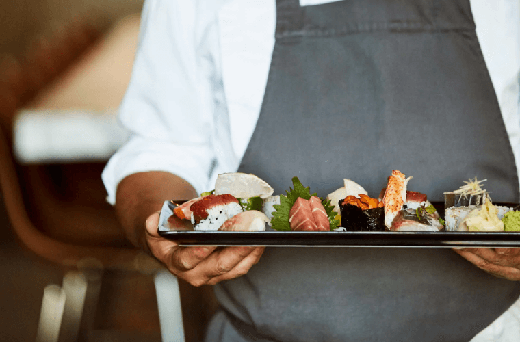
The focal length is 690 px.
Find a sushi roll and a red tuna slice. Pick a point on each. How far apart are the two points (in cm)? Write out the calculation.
Sushi roll: pixel (213, 211), depth ≈ 59.5 cm
Red tuna slice: pixel (209, 204), depth ≈ 59.3 cm
Difference across the image ≈ 0.7 cm
Depth difference = 59.5 − 59.3 = 0.2 cm
Total distance = √(difference across the image² + depth difference²) = √(0.7² + 0.2²) = 0.7 cm
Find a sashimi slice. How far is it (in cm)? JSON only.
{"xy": [302, 216], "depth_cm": 58.7}
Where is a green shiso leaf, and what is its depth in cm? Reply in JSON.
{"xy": [290, 202], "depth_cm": 62.1}
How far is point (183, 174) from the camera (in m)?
0.749
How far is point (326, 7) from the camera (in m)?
0.700
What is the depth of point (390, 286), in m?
0.664
